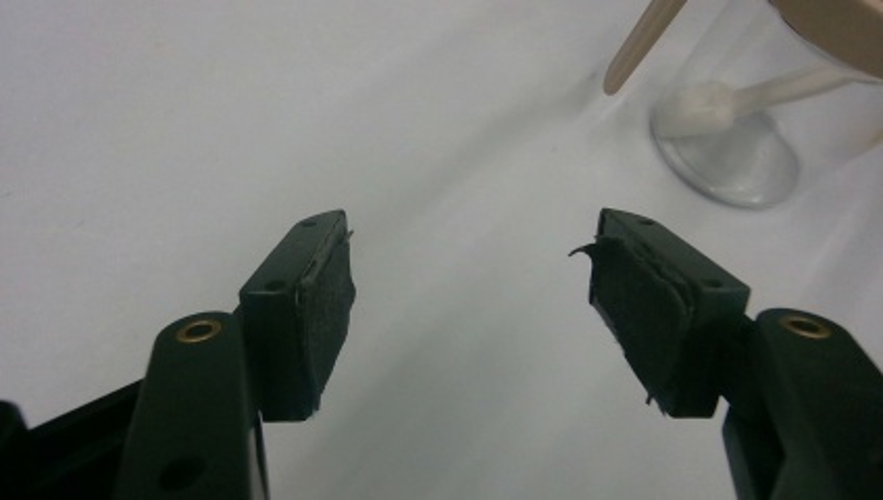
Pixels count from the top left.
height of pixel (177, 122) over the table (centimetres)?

0.0cm.

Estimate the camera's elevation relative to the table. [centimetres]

16.6cm.

